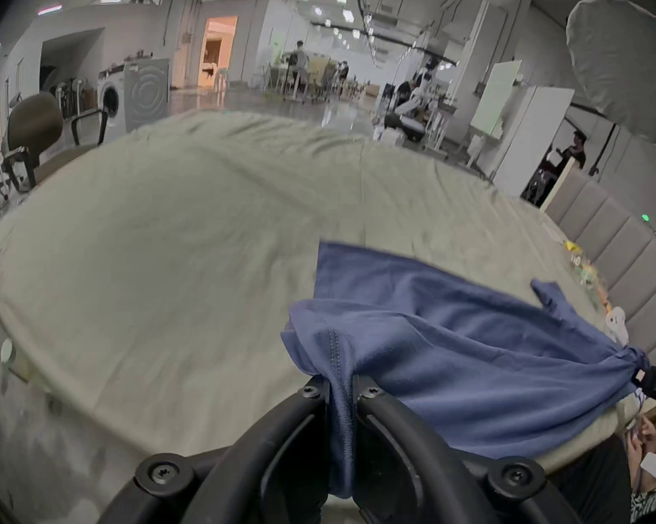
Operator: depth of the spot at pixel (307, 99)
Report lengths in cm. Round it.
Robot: 466 cm.
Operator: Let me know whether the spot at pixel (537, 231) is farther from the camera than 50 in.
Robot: No
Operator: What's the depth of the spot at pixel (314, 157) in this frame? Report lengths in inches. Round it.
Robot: The spot at pixel (314, 157) sits about 23 in away.
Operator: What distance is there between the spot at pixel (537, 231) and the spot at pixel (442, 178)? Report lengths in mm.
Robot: Roughly 445 mm.
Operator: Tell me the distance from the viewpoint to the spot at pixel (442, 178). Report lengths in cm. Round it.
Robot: Around 74 cm.
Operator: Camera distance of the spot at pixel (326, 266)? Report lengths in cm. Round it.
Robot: That's 30 cm.
